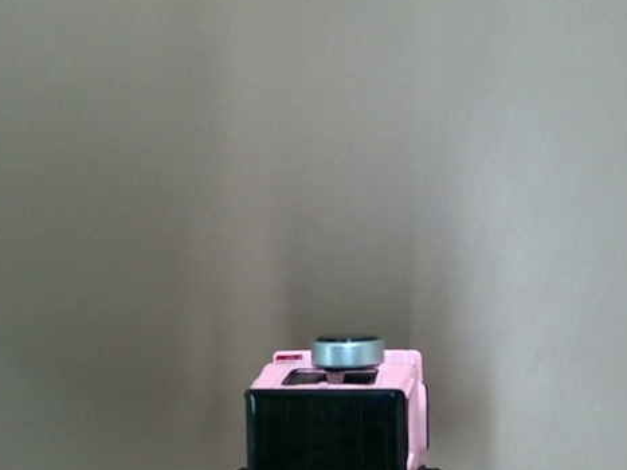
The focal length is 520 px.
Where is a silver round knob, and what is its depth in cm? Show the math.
Location: (345, 351)
Endpoints: (312, 353), (383, 353)
Span in the image = 383 - 312 = 71 px
Real span ≈ 1.9 cm
Distance from the camera = focal length * real span / span in the image = 520 * 1.9 / 71 = 13.9 cm
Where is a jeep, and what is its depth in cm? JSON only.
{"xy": [340, 420], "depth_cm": 12.6}
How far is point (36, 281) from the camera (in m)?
0.23
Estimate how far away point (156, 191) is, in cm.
22.0
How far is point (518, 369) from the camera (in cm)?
20.3
